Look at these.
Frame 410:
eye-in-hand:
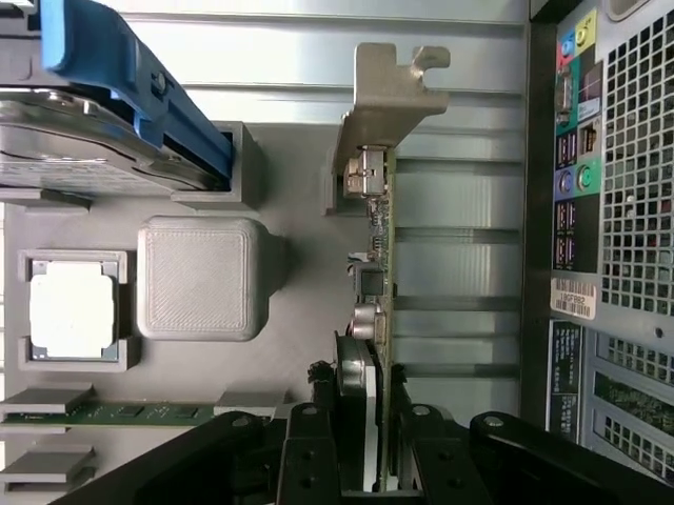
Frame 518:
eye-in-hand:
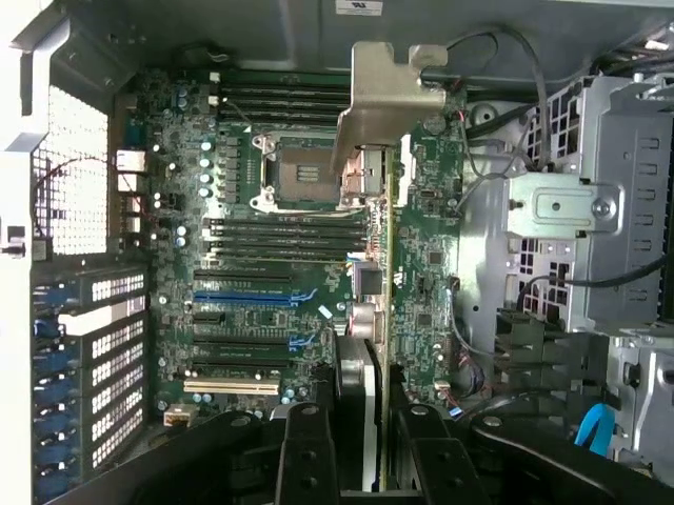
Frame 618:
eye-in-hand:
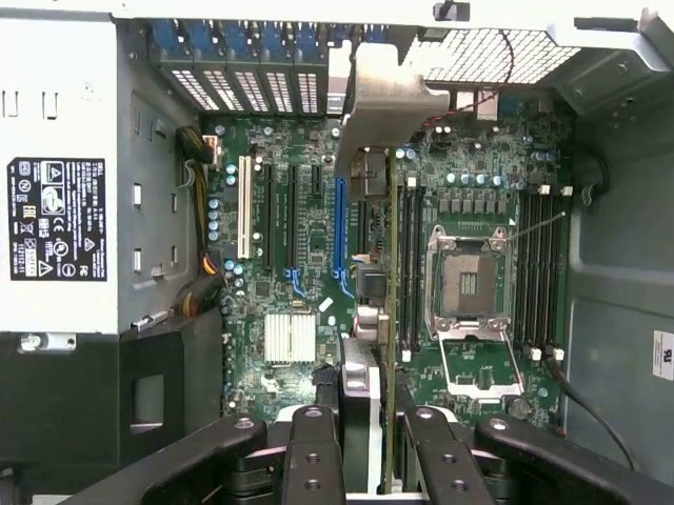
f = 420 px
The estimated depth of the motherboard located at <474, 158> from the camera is 36.4 cm.
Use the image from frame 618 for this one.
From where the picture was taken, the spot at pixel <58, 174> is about 21.3 cm away.
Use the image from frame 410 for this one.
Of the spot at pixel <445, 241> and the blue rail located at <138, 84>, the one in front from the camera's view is the blue rail located at <138, 84>.
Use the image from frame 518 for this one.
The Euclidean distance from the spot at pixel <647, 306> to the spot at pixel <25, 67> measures 44.9 cm.
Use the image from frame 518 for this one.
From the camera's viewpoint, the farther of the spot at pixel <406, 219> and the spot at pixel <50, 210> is the spot at pixel <406, 219>.
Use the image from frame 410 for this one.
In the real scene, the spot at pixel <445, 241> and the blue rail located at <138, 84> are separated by 18.4 cm, point to point.
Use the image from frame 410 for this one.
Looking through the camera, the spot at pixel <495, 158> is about 23.6 cm away.
